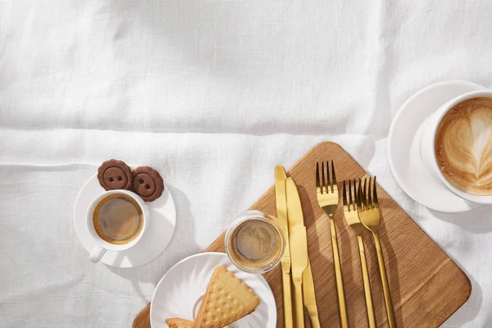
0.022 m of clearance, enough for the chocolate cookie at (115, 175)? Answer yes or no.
No.

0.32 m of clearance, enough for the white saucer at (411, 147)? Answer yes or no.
Yes.

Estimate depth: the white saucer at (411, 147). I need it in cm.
Somewhere near 79.6 cm.

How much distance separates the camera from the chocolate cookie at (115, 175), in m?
Estimated at 0.807 m.

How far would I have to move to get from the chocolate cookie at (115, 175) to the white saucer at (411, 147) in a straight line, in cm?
Around 34.8 cm.

